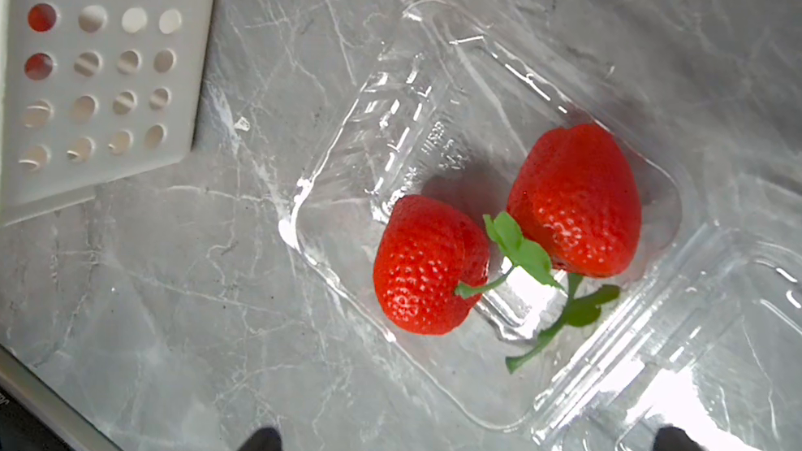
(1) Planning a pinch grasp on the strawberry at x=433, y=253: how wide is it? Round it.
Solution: Approximately 0.03 m
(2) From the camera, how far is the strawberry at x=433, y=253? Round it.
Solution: Approximately 0.17 m
